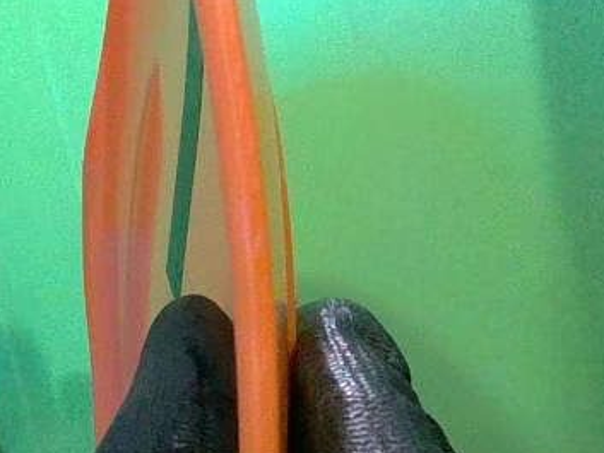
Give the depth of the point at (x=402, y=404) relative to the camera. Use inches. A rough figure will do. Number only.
3
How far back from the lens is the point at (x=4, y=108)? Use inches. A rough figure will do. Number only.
15
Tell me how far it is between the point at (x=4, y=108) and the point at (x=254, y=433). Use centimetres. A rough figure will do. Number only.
36
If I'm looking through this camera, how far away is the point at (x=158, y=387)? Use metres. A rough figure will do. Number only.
0.07
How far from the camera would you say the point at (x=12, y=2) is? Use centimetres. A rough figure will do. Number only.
36
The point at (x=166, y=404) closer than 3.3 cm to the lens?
No
